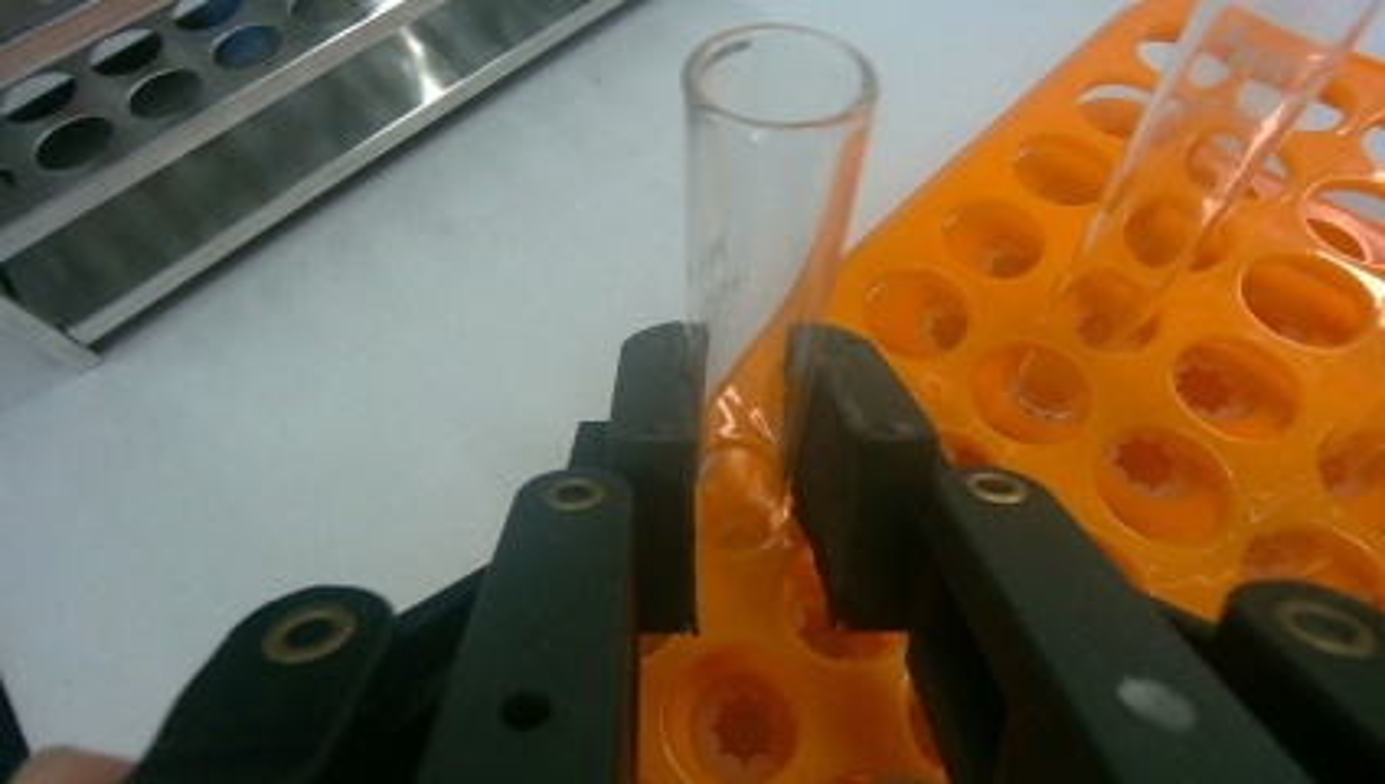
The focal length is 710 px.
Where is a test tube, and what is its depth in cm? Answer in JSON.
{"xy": [1262, 50], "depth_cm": 7.2}
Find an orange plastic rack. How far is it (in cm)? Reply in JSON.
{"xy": [1213, 465], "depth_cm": 10.5}
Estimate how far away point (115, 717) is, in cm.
14.7
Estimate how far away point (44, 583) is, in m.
0.162
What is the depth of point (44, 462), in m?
0.177
